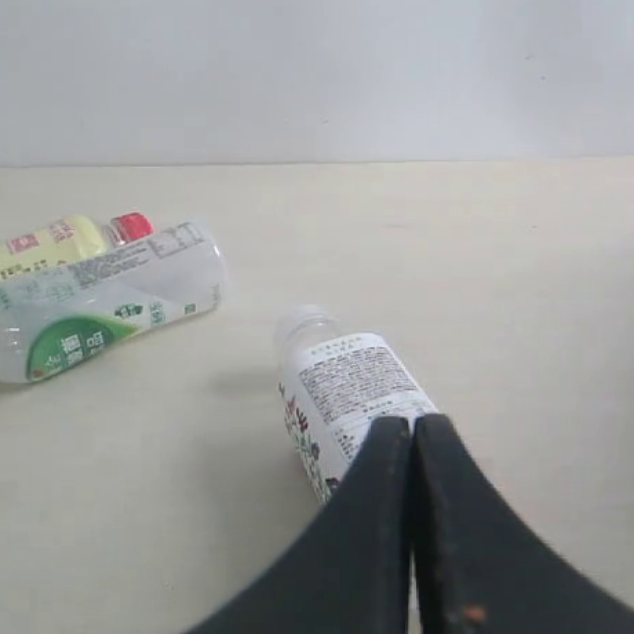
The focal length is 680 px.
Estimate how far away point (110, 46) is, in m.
0.64
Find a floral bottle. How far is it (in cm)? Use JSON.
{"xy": [330, 387], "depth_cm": 31.5}
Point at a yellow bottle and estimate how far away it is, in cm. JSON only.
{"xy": [40, 246], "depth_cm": 45.3}
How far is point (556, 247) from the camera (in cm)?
54.8
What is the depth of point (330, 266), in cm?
52.8
